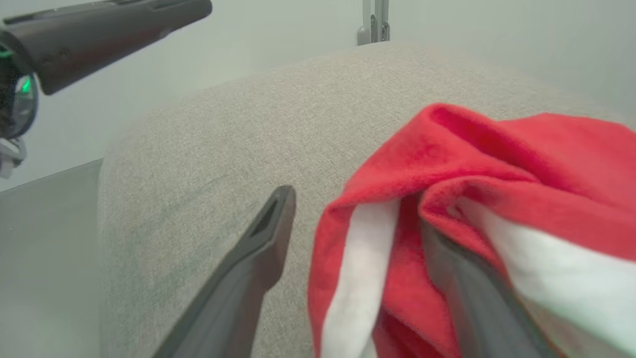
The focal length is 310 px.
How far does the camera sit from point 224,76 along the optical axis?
0.855m

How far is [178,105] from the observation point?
0.407 m

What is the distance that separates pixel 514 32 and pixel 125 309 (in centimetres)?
80.8

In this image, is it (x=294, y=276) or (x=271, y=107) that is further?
(x=271, y=107)

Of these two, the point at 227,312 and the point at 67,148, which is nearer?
the point at 227,312

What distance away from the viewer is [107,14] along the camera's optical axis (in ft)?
0.572

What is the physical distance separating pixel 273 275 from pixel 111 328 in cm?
18.0

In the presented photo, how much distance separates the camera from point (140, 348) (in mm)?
191

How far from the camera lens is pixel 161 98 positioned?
0.820 m

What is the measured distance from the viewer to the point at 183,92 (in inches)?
32.91

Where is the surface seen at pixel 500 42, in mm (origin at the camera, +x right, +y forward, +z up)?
(420, 677, 313)

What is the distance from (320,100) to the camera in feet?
1.148

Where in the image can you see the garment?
(573, 196)

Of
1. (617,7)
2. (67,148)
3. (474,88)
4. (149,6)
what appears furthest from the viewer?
(67,148)

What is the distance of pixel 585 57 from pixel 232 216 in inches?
26.86

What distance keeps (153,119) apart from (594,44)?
0.726 meters

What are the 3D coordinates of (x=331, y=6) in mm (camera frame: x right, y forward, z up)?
(37, 866, 485)

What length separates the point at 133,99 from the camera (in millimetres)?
802
